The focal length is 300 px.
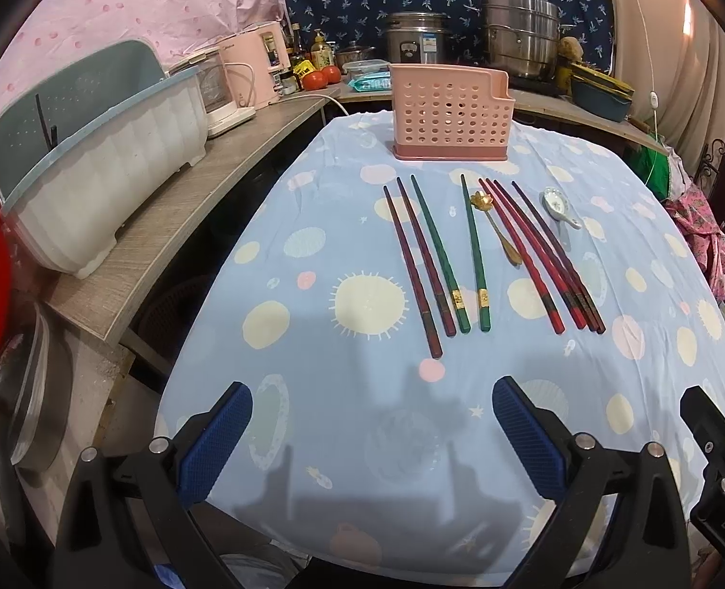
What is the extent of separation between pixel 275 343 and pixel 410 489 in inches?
6.09

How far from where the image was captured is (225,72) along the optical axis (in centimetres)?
51.0

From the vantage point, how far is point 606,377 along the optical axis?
175 mm

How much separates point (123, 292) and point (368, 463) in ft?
0.955

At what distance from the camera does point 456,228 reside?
0.301 meters

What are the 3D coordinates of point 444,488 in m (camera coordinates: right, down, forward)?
(0.051, 0.123, 0.153)

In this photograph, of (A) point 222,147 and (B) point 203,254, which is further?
(B) point 203,254

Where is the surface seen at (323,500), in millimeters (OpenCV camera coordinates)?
(-26, 133, 156)

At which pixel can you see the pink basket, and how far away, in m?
(451, 114), 0.347 m

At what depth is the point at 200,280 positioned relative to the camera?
1.945ft

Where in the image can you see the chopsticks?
(476, 257)

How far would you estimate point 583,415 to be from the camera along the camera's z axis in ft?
0.530

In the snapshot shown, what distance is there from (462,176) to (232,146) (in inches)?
15.99

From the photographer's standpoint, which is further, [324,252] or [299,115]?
[299,115]

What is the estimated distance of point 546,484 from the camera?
0.193ft

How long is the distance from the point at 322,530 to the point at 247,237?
31.5 centimetres

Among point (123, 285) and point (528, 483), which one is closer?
point (528, 483)

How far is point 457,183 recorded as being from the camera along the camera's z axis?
35.4cm

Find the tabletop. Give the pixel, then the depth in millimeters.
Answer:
(321, 391), 207 millimeters

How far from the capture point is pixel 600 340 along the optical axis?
196mm
